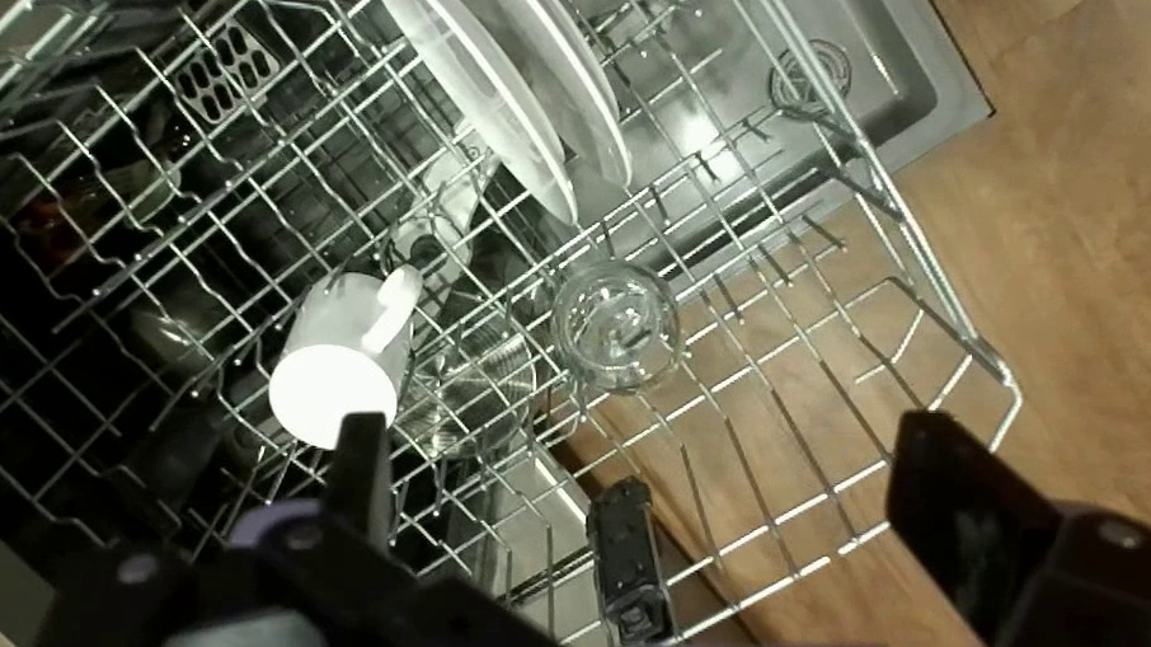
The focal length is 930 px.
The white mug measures 3.0 inches across.
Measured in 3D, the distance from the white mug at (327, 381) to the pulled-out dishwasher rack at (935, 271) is 14.0 inches.
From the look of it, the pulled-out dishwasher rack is 20.0 inches from the camera.
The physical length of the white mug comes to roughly 4.8 inches.
